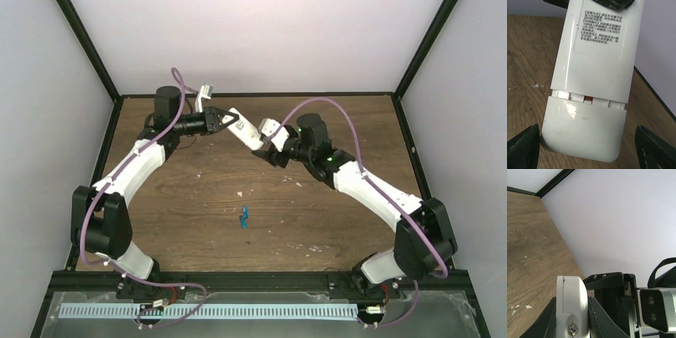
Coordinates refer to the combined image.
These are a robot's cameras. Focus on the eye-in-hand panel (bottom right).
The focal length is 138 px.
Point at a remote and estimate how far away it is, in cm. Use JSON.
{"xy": [571, 299], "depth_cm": 8.2}
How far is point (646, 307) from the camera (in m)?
0.161
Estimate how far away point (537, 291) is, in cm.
44.9
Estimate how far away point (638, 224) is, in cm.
65.9
